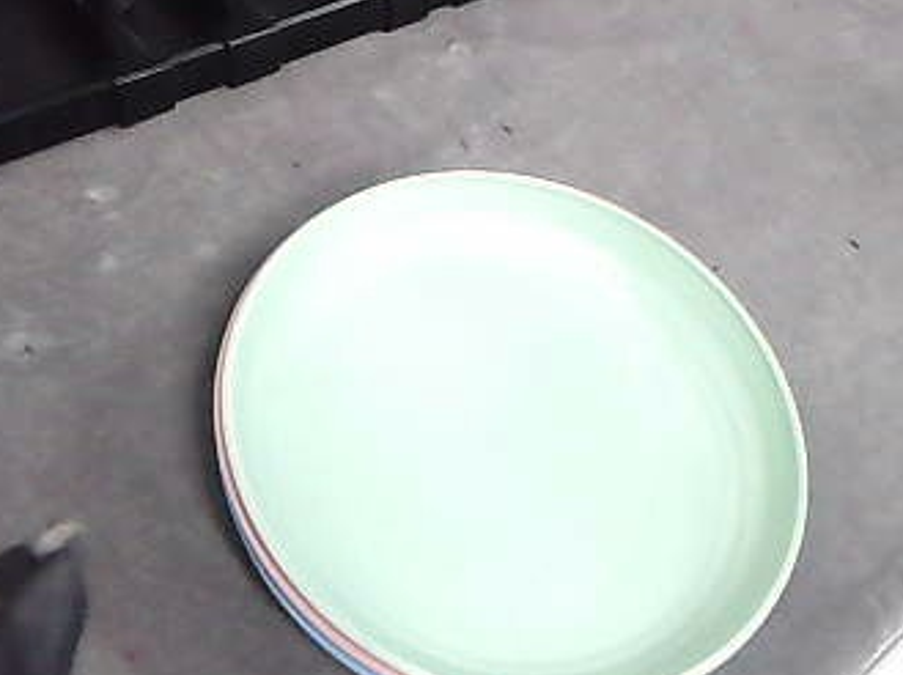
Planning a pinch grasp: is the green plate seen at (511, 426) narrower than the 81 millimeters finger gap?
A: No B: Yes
A: No
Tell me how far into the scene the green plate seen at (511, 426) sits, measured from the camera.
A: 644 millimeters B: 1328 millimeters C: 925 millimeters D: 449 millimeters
D: 449 millimeters
